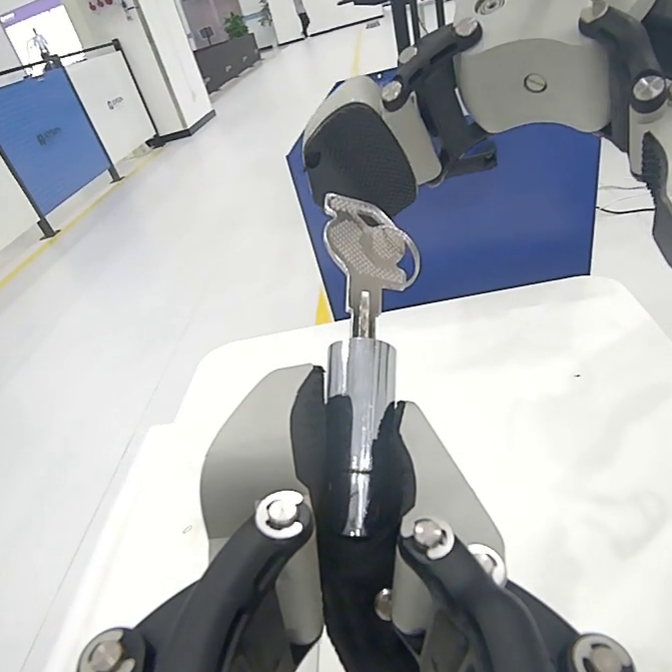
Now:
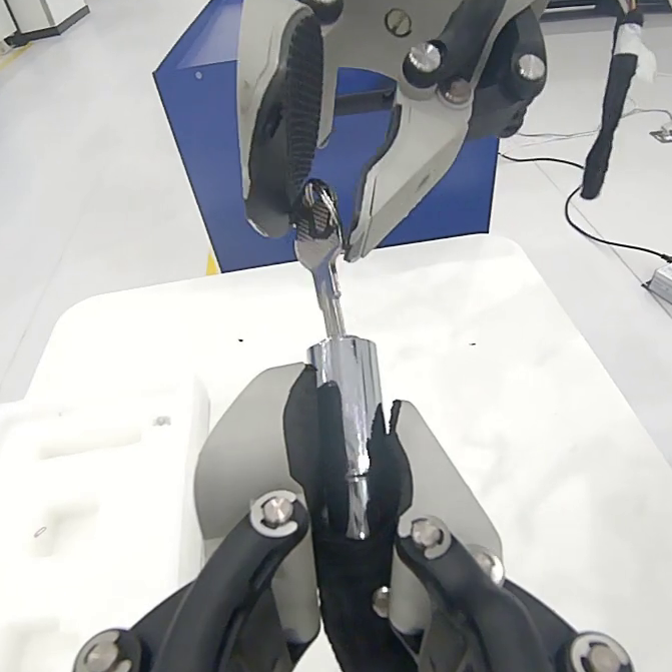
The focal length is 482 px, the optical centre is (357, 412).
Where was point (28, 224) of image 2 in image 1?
[163, 294]
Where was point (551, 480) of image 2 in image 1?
[667, 503]
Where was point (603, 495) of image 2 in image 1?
out of view
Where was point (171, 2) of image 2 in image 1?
[284, 100]
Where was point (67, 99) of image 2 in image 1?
[197, 189]
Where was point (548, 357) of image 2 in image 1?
[658, 387]
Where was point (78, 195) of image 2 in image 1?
[205, 268]
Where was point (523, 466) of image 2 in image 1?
[636, 489]
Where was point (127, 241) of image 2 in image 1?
[245, 306]
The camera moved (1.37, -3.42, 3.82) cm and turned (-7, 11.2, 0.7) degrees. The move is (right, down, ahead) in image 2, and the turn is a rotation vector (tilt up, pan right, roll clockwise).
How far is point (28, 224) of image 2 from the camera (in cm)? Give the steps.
Match in image 1: (163, 294)
Lens distortion: too large to triangulate
Depth by eye ≈ 206.7 cm
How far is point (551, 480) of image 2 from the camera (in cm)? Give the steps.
Match in image 1: (667, 503)
Lens distortion: too large to triangulate
Depth by eye ≈ 38.9 cm
